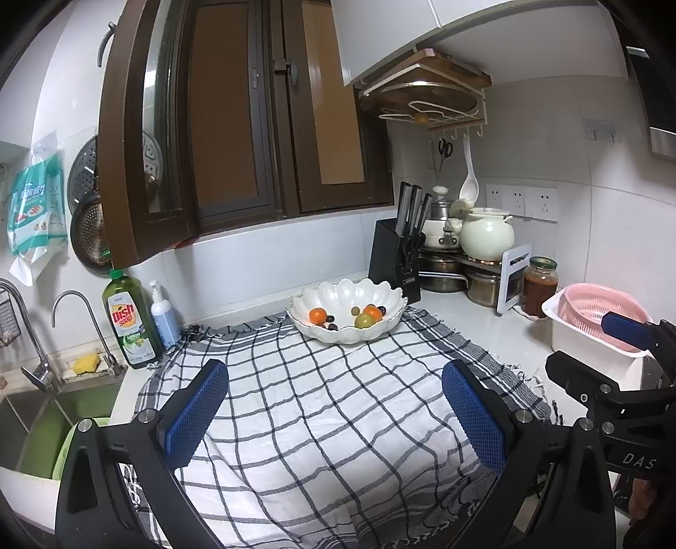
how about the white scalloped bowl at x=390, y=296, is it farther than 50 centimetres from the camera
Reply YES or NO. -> YES.
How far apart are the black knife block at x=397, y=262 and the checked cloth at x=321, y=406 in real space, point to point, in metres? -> roughly 0.418 metres
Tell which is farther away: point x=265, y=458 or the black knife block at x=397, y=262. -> The black knife block at x=397, y=262, it's more distant.
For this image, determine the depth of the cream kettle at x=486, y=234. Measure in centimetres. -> 55.3 centimetres.
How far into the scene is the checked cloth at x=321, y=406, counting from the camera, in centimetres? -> It's roughly 39.1 centimetres from the lens.
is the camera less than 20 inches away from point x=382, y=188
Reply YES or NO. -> NO.
